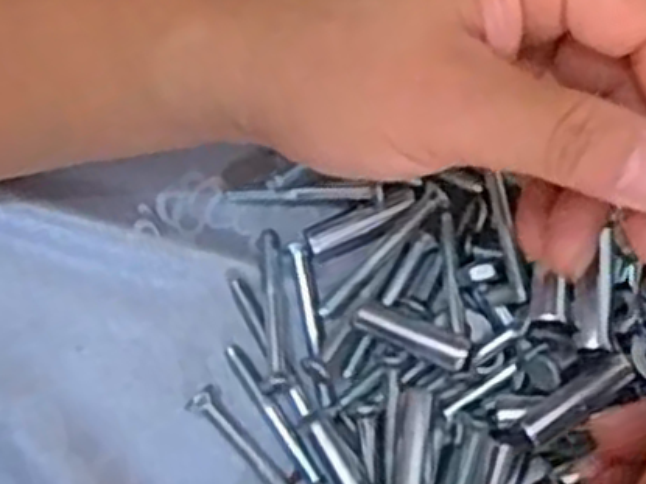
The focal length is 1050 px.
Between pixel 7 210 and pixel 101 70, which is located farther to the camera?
pixel 7 210

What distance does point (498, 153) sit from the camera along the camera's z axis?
0.256 m

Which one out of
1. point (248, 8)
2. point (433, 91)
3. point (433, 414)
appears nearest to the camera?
point (433, 91)

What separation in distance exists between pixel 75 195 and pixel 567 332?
17.0cm

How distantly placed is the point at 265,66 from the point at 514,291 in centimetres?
12.1

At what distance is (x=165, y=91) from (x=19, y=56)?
4.1 centimetres

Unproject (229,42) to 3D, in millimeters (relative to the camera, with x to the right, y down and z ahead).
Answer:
(-24, -52, 271)

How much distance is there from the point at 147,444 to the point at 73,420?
0.026 meters

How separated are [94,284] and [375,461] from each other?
0.111m

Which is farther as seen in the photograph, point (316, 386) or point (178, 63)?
point (316, 386)

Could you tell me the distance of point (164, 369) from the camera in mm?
347

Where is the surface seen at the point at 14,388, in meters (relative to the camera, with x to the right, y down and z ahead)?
(-0.102, 0.048, 0.344)

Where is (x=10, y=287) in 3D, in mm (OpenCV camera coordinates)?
(-106, 15, 350)

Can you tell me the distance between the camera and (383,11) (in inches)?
9.97

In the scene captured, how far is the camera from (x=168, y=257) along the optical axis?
13.98 inches

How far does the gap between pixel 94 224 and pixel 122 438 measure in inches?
2.85

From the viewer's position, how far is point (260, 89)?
269mm

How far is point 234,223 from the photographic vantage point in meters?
0.361

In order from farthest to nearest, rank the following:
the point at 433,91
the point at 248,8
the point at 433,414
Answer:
the point at 433,414 > the point at 248,8 > the point at 433,91

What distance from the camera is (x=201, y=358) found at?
0.348 metres

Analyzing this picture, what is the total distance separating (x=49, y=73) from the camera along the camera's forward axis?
28.2 centimetres

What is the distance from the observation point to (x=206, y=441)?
34.1cm
